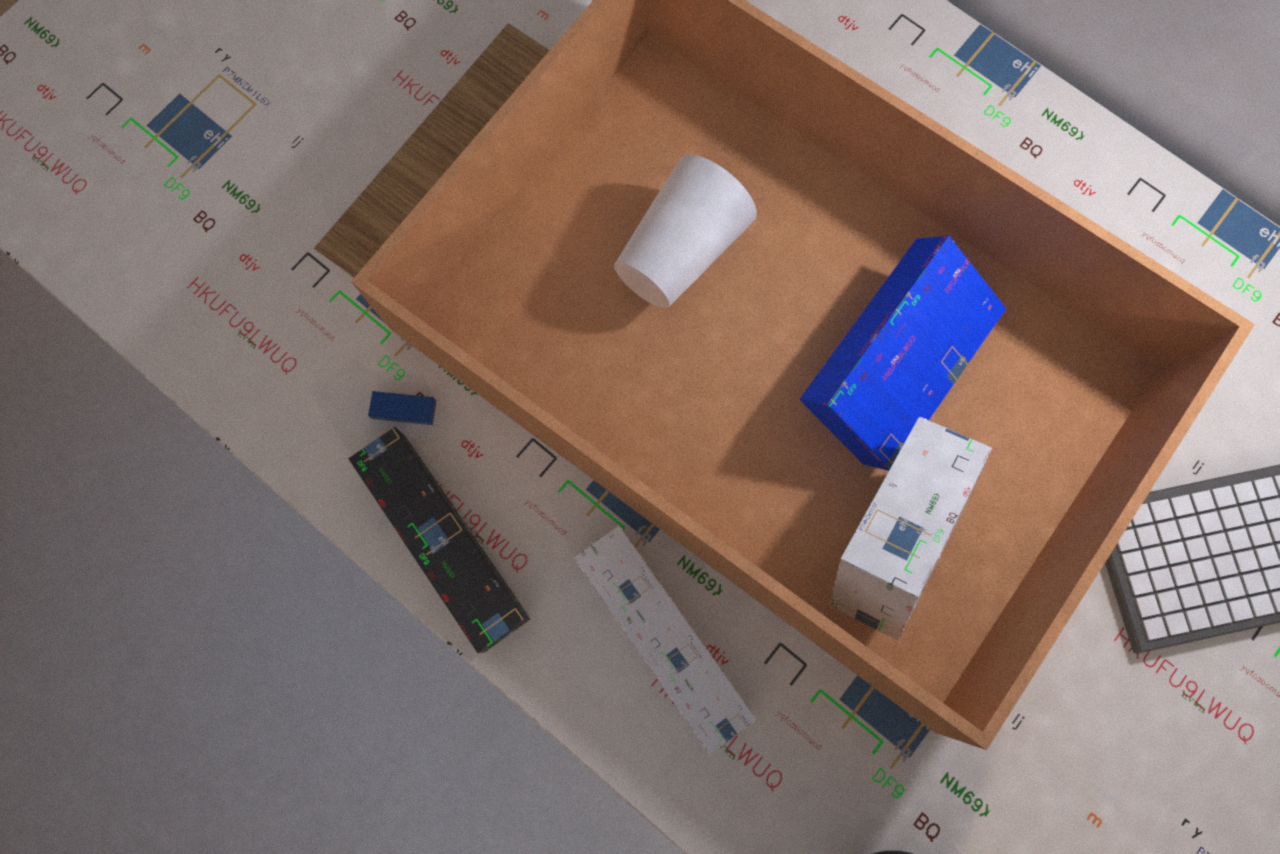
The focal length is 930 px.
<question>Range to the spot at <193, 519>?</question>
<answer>1757 mm</answer>
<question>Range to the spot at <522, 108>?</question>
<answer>792 mm</answer>
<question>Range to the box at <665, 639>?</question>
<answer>762 mm</answer>
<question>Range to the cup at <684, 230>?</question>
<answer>794 mm</answer>
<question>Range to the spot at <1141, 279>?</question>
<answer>761 mm</answer>
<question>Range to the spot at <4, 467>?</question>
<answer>1781 mm</answer>
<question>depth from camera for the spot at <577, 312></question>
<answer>861 mm</answer>
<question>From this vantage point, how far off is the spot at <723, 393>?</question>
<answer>844 mm</answer>
